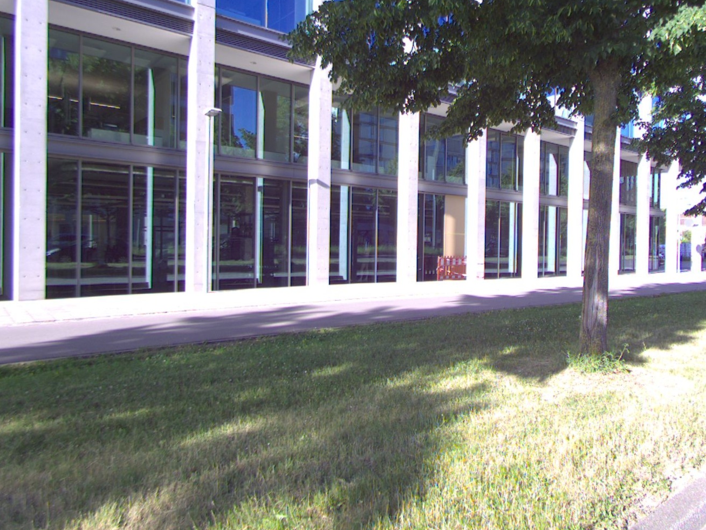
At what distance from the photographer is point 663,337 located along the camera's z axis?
816 centimetres

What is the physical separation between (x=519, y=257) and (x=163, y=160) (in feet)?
63.3

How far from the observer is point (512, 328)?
906cm

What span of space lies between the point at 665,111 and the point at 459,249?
11131mm

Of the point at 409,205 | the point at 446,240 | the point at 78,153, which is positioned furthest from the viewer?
the point at 446,240

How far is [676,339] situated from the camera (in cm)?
796

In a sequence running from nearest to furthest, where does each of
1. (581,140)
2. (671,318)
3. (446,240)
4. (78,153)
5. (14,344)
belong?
(14,344), (671,318), (78,153), (446,240), (581,140)

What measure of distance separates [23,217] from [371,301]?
7.73 m

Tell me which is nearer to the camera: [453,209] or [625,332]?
[625,332]

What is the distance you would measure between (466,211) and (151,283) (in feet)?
43.0

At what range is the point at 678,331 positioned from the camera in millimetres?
8710

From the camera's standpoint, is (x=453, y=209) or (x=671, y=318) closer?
(x=671, y=318)

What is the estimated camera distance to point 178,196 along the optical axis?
15862 mm

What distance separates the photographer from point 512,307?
12271mm

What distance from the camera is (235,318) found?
10130 mm

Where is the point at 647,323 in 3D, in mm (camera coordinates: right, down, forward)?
(5432, 1045, 9563)

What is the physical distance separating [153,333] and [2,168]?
780 cm

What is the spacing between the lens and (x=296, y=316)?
1045 cm

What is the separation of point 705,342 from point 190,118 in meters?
12.5

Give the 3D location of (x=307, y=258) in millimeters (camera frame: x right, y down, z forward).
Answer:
(-1373, -192, 16713)

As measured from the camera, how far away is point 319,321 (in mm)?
9927

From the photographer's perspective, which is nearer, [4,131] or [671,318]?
[671,318]

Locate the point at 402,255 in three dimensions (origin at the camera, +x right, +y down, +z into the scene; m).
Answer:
(1.77, -0.32, 18.84)
